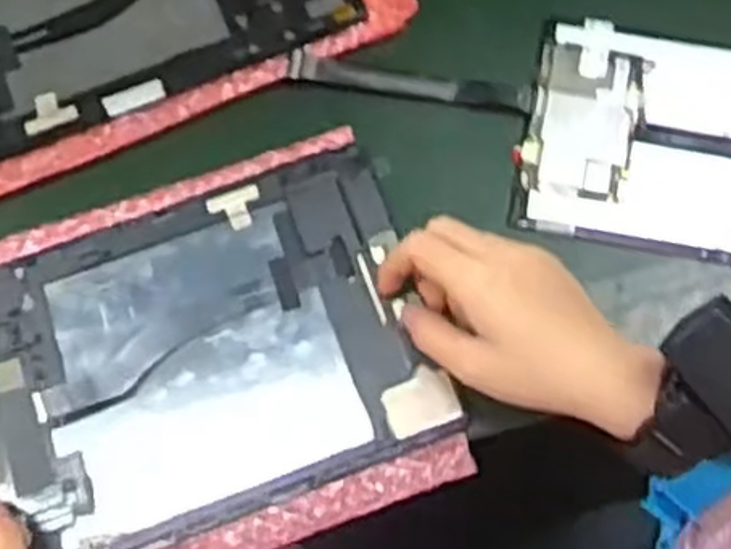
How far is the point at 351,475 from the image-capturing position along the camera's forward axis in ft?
1.61

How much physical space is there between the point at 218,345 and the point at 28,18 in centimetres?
21.8

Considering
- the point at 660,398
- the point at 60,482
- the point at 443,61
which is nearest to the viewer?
the point at 660,398

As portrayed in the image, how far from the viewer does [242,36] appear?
55.7cm

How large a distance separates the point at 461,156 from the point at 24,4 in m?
0.26

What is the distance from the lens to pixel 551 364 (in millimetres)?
454

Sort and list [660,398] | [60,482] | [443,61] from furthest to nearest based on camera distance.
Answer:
[443,61] → [60,482] → [660,398]

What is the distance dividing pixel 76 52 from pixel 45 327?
0.15m

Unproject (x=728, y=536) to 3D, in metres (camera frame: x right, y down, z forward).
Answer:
(0.156, 0.113, 0.428)

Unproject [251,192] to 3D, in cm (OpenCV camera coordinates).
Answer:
(-5.9, -4.3, 53.7)

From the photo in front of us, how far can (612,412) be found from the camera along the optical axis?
440 millimetres

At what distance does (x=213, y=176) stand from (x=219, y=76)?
0.06 metres

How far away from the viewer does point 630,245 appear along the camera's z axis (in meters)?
0.51

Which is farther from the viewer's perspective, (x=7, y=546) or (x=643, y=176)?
(x=643, y=176)

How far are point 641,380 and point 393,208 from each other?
16.1 cm

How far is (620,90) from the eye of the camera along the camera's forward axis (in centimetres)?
54.2

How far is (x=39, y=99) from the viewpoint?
1.811 ft

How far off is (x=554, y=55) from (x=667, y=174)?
0.09 m

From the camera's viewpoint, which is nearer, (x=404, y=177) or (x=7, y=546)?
(x=7, y=546)

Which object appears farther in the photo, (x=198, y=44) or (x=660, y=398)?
(x=198, y=44)

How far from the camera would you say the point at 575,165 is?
532mm

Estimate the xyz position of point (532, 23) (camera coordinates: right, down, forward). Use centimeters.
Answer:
(9.4, -14.2, 56.1)

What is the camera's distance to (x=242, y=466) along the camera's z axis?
0.59 meters
